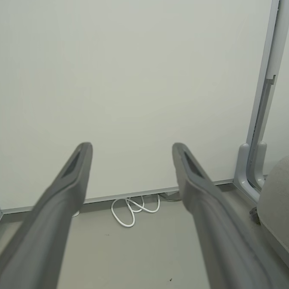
farther from viewpoint point (253, 165) vs point (157, 26): point (253, 165)
farther from viewpoint point (280, 246) vs point (255, 145): point (255, 145)
est. distance point (157, 26) to point (21, 94): 45 centimeters
point (143, 280) z-depth: 61 centimeters
point (21, 94) range from camera: 60 centimeters
camera depth of point (287, 208): 54 centimeters
dist point (287, 208) to point (255, 145): 37 centimeters
